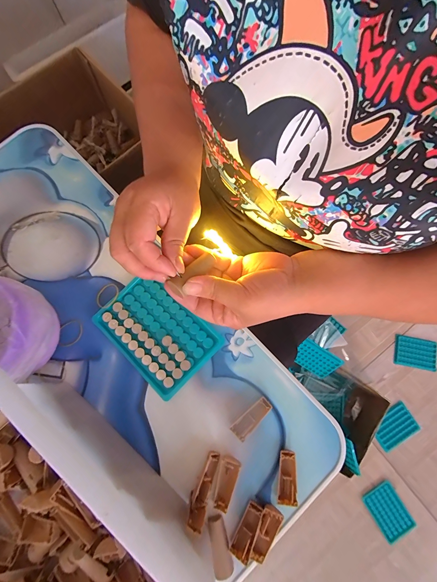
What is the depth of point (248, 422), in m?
0.28
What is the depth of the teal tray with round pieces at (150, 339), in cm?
29.8
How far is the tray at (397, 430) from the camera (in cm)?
78.9
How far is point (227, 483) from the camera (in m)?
0.27
